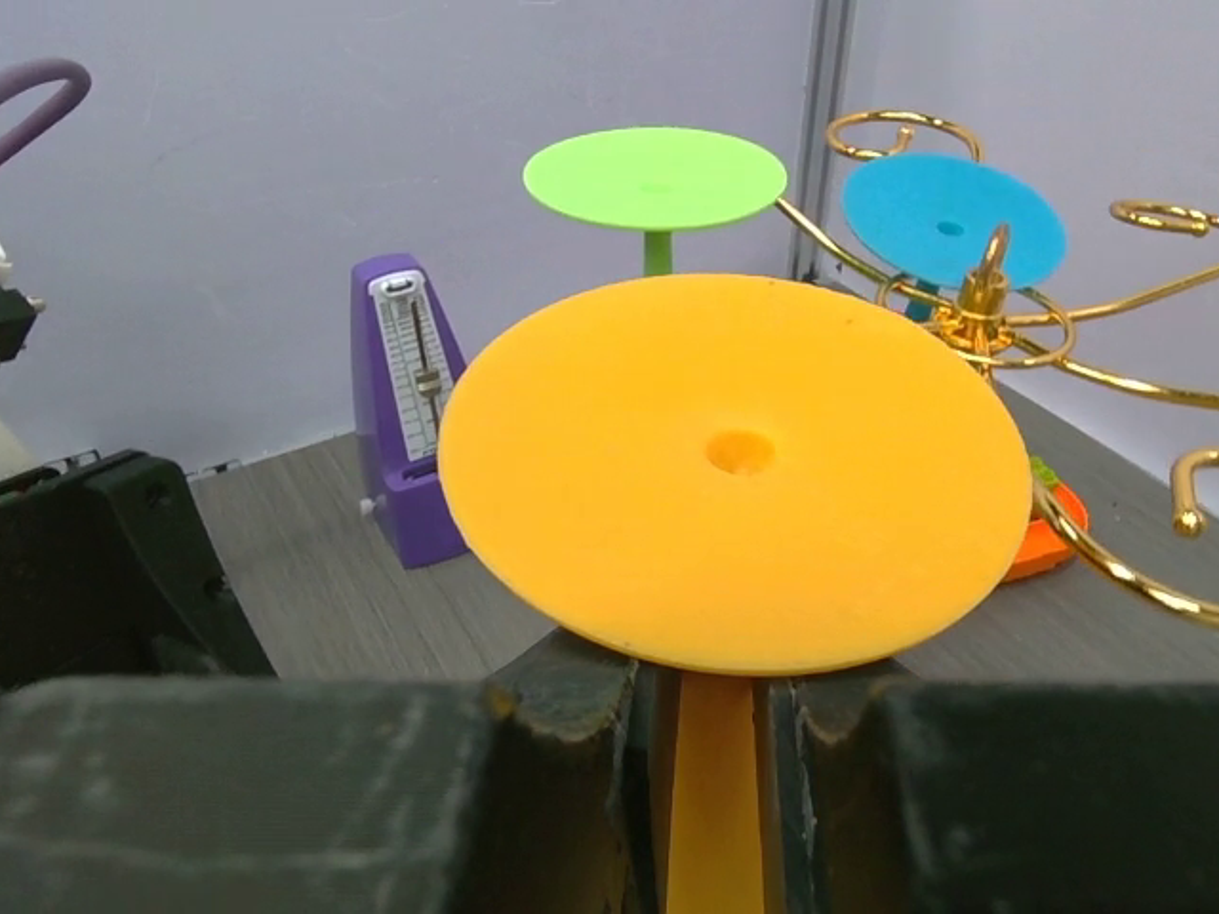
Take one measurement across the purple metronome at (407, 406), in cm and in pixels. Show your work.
Physical span ≈ 21.2 cm
Edges: (406, 256), (409, 566)
Span in the image = √((409 - 406)² + (566 - 256)²) = 310 px
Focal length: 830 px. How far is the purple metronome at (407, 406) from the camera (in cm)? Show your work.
Depth = focal length · physical span / span in the image = 830 · 21.2 / 310 = 56.8 cm
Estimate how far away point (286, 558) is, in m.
0.58
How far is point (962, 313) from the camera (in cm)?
23.9
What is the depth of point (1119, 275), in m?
0.69
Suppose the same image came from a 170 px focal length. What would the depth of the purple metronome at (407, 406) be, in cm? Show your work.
Depth = focal length · physical span / span in the image = 170 · 21.2 / 310 = 11.6 cm
